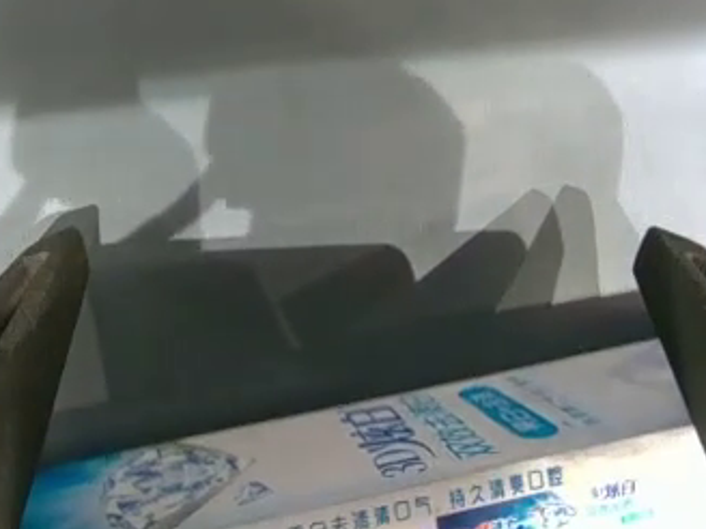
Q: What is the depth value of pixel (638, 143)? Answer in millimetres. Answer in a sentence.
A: The range from the camera to pixel (638, 143) is 162 millimetres.
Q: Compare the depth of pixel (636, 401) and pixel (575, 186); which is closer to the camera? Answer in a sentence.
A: Of pixel (575, 186) and pixel (636, 401), the one nearer the lens is pixel (636, 401).
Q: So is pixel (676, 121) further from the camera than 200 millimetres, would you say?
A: no
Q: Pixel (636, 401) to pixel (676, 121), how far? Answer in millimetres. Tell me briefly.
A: Straight-line distance, pixel (636, 401) to pixel (676, 121): 69 millimetres.
